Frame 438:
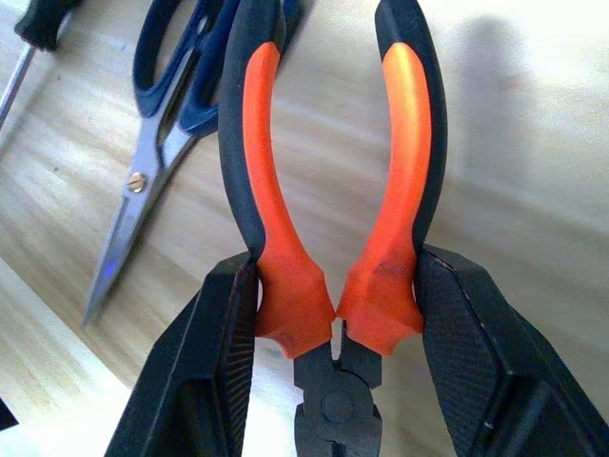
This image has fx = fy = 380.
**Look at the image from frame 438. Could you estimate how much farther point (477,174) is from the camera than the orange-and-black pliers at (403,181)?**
Subtracting the depth of the orange-and-black pliers at (403,181) from that of point (477,174) gives 3.1 centimetres.

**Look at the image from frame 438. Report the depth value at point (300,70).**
The depth of point (300,70) is 15.3 centimetres.

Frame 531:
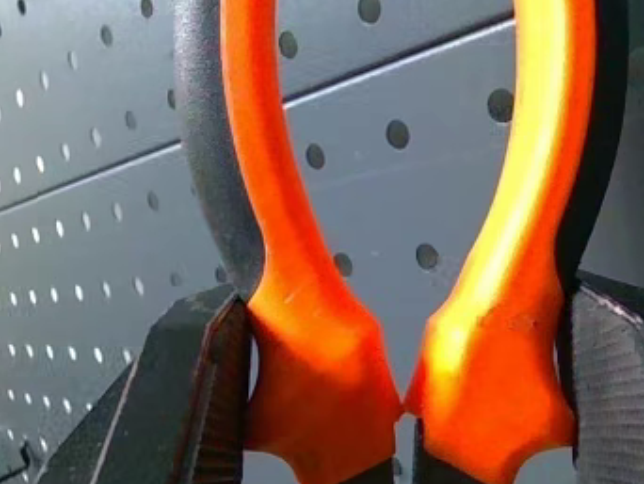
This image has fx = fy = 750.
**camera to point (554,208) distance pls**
The camera is separated from point (554,208) by 8.3 centimetres.

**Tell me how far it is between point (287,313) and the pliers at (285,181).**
Between point (287,313) and the pliers at (285,181), the distance is 1.5 centimetres.

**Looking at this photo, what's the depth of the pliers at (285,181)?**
Measured from the camera, the pliers at (285,181) are 8.4 centimetres away.

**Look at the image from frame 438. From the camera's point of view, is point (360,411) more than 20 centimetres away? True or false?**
False.

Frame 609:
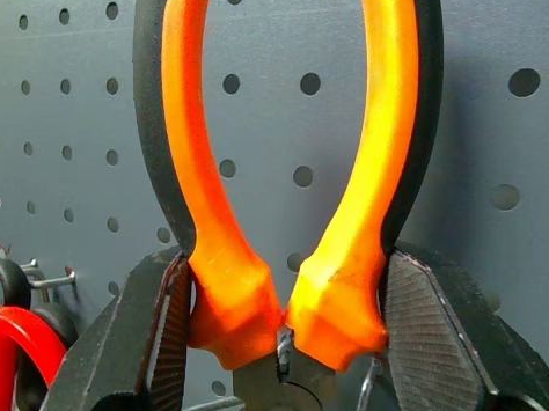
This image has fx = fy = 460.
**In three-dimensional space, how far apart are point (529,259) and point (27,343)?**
The Euclidean distance from point (529,259) to point (27,343) measures 15.7 centimetres.

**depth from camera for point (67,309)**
The photo places point (67,309) at a depth of 19.3 centimetres.

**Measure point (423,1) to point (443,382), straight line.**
The vector from point (423,1) to point (443,382) has a length of 6.1 centimetres.

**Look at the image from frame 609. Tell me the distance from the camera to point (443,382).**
Seen from the camera, point (443,382) lies at a depth of 6.9 centimetres.

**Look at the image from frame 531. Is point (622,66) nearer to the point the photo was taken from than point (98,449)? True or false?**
False.

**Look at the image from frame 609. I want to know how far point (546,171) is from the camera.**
The photo places point (546,171) at a depth of 11.3 centimetres.

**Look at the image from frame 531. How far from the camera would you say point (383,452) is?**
Point (383,452) has a depth from the camera of 8.6 centimetres.

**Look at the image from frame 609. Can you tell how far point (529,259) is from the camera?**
From where the picture was taken, point (529,259) is about 11.7 centimetres away.

